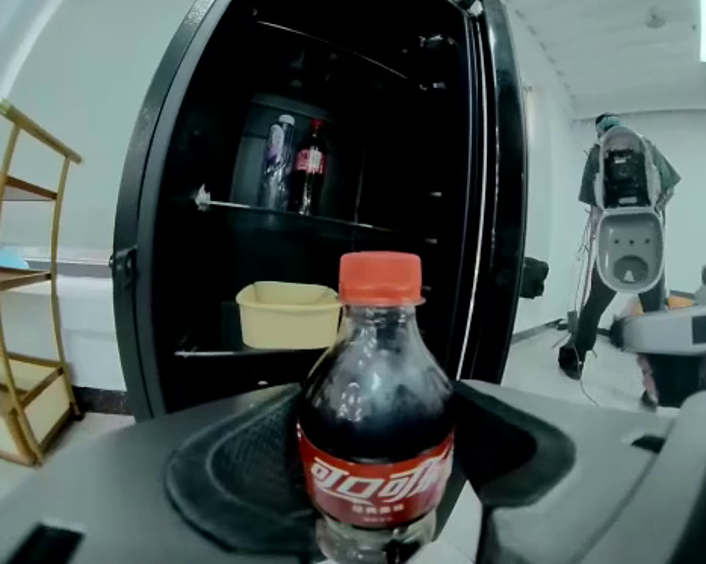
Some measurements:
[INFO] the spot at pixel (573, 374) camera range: 104.0 cm
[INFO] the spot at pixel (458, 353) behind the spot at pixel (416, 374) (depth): 19.5 cm
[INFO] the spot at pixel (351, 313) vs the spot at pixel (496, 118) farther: The spot at pixel (496, 118)
